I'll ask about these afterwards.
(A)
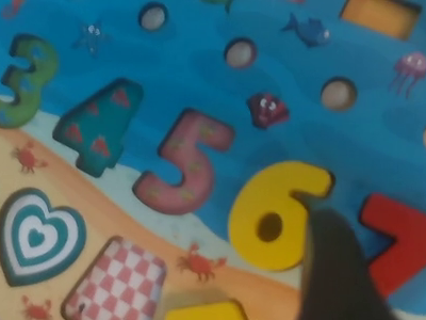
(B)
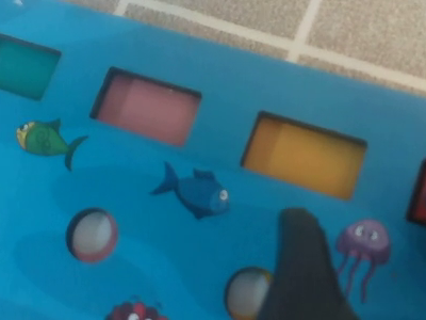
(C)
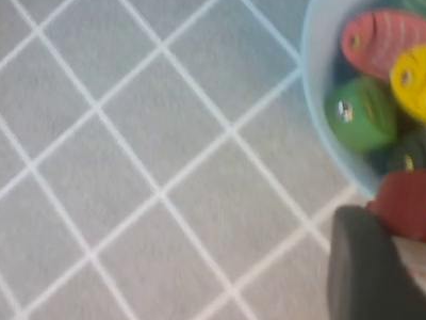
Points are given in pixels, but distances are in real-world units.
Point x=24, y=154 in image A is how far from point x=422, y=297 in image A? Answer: 15.4 cm
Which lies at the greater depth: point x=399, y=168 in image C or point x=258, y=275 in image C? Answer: point x=258, y=275 in image C
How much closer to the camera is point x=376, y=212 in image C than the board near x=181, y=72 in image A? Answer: 12.2 cm
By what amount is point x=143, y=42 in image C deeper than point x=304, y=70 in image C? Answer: 6.9 cm
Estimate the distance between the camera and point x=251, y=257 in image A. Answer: 21.7 cm
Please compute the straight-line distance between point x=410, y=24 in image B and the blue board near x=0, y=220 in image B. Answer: 10.8 cm
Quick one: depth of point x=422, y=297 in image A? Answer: 21.1 cm
